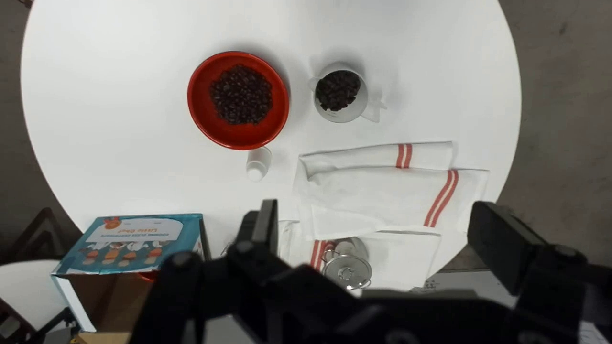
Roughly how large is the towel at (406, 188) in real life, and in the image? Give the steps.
Actual size ≈ 36.1 cm
Opposite edges: (297, 195), (485, 184)
Apparent size = √((485 - 297)² + (195 - 184)²) = 188 px
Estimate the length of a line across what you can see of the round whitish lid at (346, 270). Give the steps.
Actual size ≈ 8.8 cm
Opposite edges: (328, 261), (369, 281)
Apparent size = √((369 - 328)² + (281 - 261)²) = 46 px
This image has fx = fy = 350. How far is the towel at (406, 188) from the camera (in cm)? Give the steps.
Depth = focal length × actual size / apparent size = 350 × 36.1 / 188 = 67.2 cm
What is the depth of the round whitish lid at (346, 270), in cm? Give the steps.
Depth = focal length × actual size / apparent size = 350 × 8.8 / 46 = 67.0 cm
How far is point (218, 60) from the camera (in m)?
0.543
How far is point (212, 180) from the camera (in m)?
0.695
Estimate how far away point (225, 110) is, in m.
0.609
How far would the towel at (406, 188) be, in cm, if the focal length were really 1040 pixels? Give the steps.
Depth = focal length × actual size / apparent size = 1040 × 36.1 / 188 = 199.7 cm
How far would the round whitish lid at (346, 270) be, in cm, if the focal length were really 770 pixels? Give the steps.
Depth = focal length × actual size / apparent size = 770 × 8.8 / 46 = 147.3 cm
